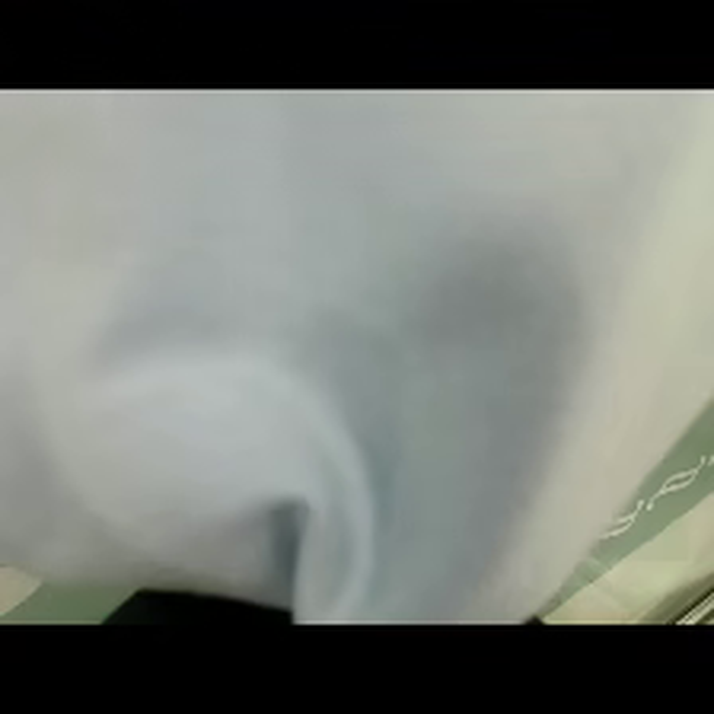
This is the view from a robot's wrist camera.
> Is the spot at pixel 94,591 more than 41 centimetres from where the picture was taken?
No.
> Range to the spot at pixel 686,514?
30.6 centimetres.
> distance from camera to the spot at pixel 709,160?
22.9 centimetres.
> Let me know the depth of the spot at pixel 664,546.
30.5 centimetres.
